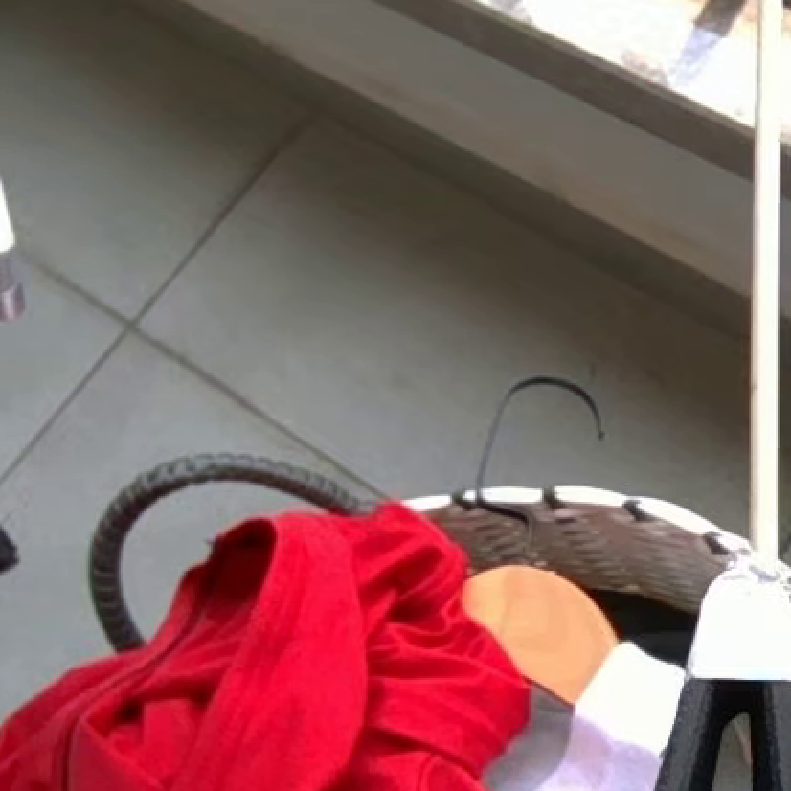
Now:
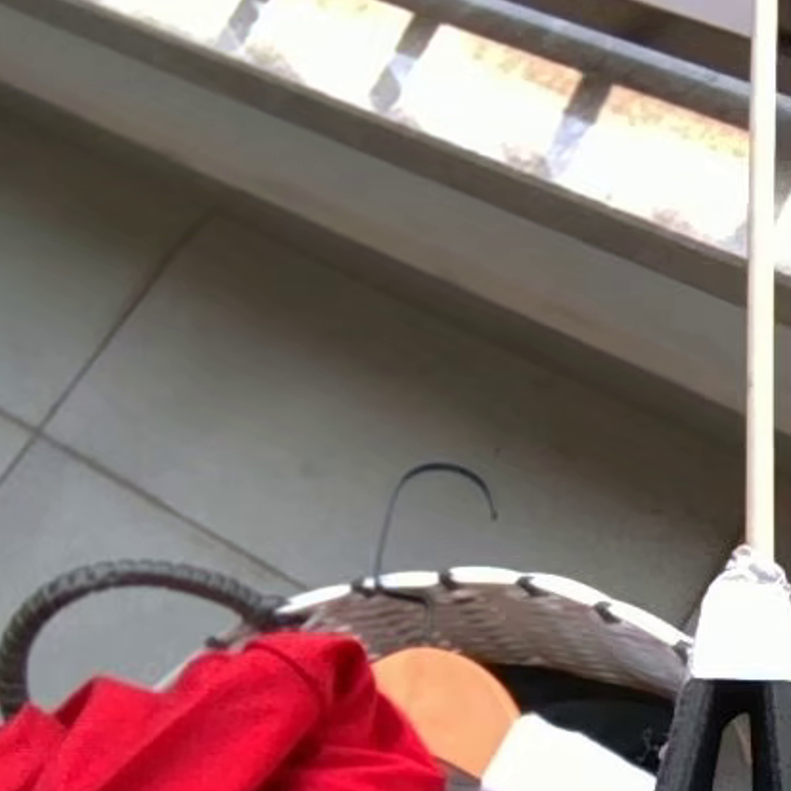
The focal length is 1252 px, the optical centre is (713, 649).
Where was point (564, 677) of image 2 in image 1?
[660, 607]
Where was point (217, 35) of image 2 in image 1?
out of view
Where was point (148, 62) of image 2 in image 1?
out of view
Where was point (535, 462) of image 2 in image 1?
[630, 388]
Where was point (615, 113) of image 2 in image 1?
[749, 24]
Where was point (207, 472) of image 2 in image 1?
[298, 376]
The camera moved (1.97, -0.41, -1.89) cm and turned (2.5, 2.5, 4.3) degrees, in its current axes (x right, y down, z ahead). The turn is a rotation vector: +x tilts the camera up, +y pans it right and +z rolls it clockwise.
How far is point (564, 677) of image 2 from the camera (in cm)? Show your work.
Match in image 1: (660, 607)
Lens distortion: small
Without the rotation = (660, 607) rotated by (-2.5, -2.5, -4.3) degrees = (604, 668)
Parallax in x = 604 − 564 = 40 px
Pixels from centre = 604 − 713 = -109 px
Depth = (focal length × move right − pixels from centre × move ahead) / parallax = (1252 × 1.97 − (-109) × (-1.89)) / 40 = (2466.44 − 206.01) / 40 = 2260.43 / 40 = 56.5 cm
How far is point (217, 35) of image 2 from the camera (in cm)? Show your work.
Match in image 1: out of view, so can't triangulate
Depth by eye ≈ 76.8 cm
